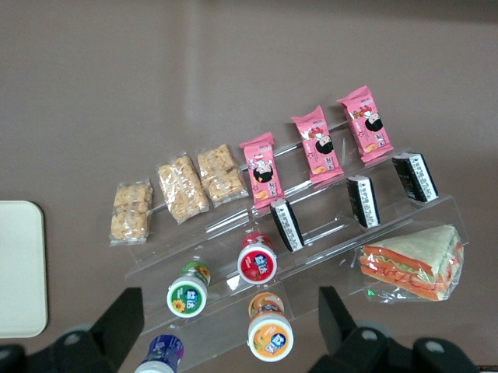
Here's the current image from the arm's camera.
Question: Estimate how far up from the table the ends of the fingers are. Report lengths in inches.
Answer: 16.7 inches

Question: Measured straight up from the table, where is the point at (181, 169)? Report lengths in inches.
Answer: 1.2 inches

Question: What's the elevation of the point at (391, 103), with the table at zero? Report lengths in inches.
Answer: 0.0 inches

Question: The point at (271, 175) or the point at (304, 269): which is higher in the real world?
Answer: The point at (271, 175)

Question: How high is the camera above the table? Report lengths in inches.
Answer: 22.7 inches

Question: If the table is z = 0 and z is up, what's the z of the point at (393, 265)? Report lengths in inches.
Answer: 7.9 inches

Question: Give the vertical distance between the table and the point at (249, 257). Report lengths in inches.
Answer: 6.6 inches

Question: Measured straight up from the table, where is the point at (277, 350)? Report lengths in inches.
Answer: 9.0 inches

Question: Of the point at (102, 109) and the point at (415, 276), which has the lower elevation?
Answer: The point at (102, 109)

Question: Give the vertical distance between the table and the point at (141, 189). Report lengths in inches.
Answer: 1.0 inches

